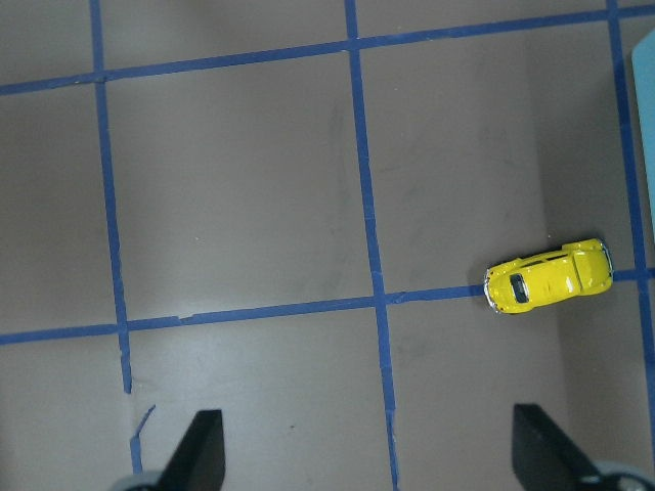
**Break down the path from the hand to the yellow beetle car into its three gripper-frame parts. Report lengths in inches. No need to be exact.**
right by 6 / up by 0 / forward by 10

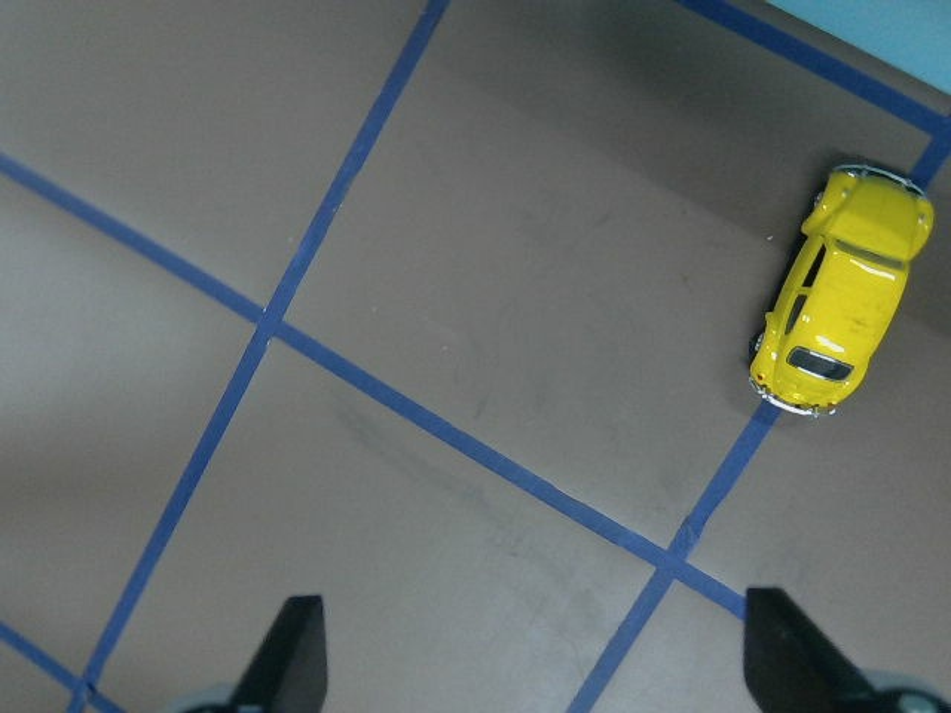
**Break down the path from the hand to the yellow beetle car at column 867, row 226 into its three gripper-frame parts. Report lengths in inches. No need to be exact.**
right by 6 / up by 4 / forward by 6

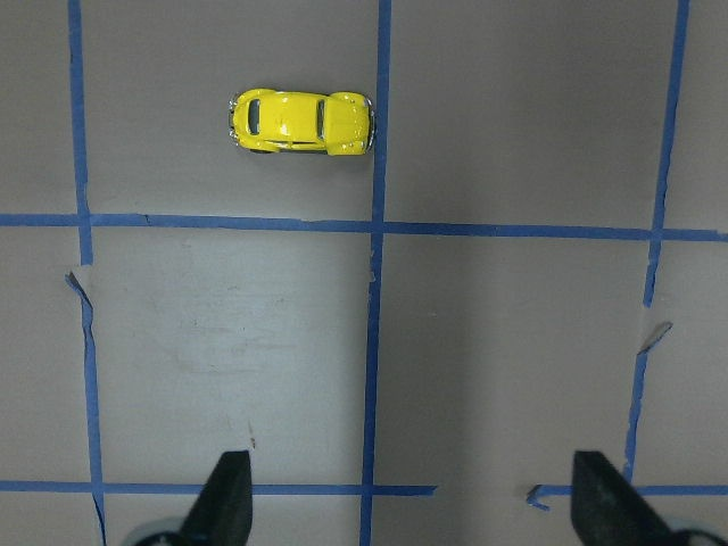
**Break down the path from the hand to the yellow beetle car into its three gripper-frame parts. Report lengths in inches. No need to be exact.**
left by 3 / up by 6 / forward by 10

